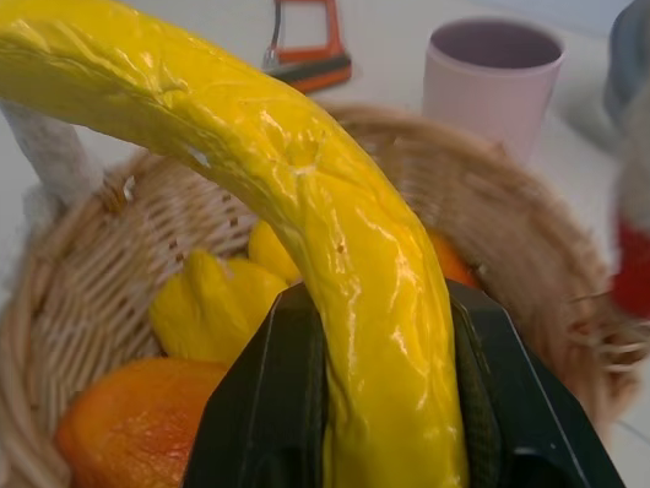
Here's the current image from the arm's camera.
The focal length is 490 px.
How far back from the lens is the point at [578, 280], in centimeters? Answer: 18.3 centimeters
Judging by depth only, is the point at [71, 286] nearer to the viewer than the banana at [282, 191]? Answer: no
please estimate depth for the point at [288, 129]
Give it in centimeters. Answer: 7.7 centimeters
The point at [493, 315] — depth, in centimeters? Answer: 7.1 centimeters
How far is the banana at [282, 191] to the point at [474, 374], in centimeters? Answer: 3.7 centimeters
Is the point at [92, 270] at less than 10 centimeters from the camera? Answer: no
